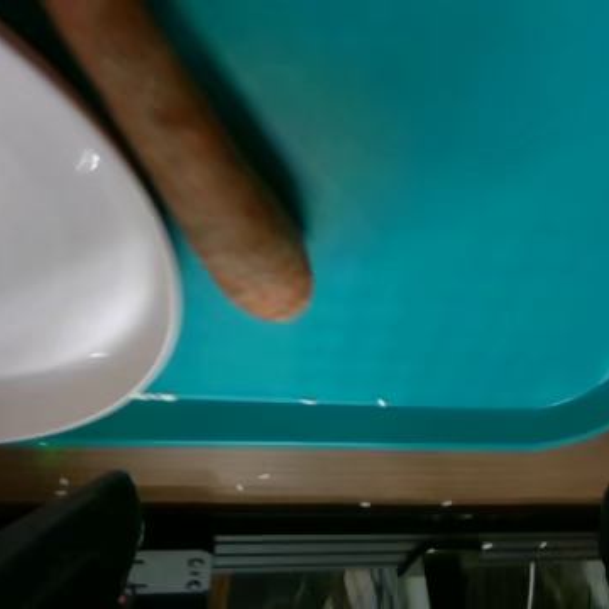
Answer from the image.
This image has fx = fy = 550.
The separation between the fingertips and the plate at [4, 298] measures fifteen centimetres.
